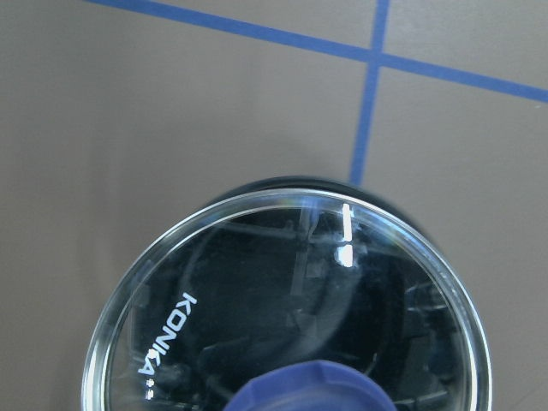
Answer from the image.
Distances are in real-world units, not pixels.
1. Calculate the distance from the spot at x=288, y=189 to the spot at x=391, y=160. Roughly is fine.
13 cm
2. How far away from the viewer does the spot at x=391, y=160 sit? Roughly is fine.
30 cm
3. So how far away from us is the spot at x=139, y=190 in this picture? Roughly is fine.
29 cm
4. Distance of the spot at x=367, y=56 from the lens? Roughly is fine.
30 cm
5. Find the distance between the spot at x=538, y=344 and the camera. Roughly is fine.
31 cm
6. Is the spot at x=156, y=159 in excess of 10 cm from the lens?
yes
